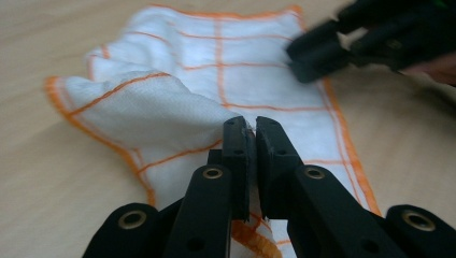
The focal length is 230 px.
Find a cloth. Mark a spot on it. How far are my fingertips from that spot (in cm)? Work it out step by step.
Where the fingertips would meet: pixel (248, 133), depth ≈ 11.2 cm
Cloth: pixel (191, 71), depth ≈ 19.4 cm
Ahead = object depth - fingertip depth = 19.4 - 11.2 = 8.2 cm
Right of the fingertips ≈ -4.0 cm
Down from the fingertips ≈ -5.0 cm
Straight-line distance = √(ahead² + right² + down²) = √(8.2² + (-4.0)² + (-5.0)²) = 10.4 cm
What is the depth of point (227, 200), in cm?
6.0
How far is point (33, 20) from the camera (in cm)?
20.2
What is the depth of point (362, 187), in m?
0.157
